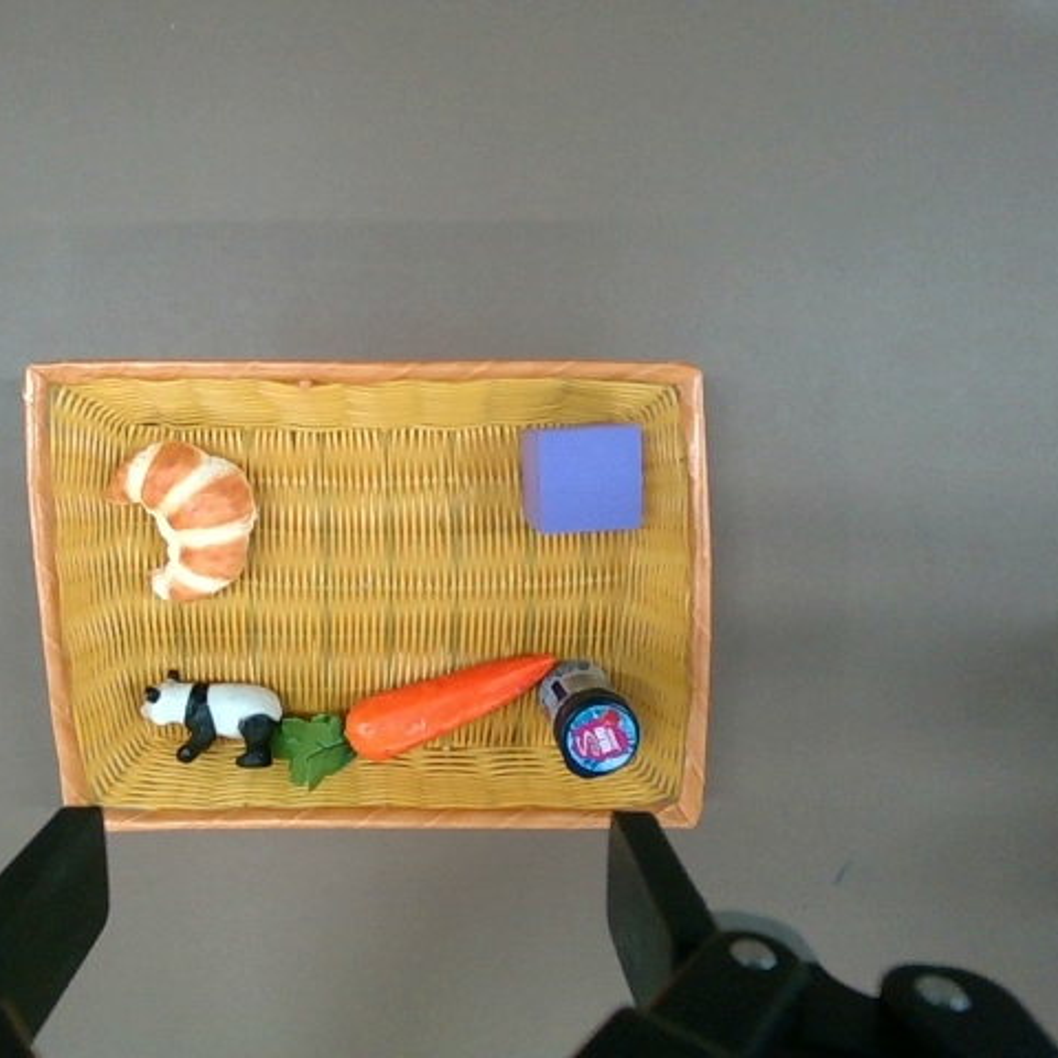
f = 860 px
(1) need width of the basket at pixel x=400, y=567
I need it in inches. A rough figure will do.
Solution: Maybe 11 inches.
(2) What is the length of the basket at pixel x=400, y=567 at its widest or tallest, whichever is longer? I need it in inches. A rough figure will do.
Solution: My estimate is 16 inches.
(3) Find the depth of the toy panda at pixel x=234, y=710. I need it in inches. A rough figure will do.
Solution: Roughly 21 inches.
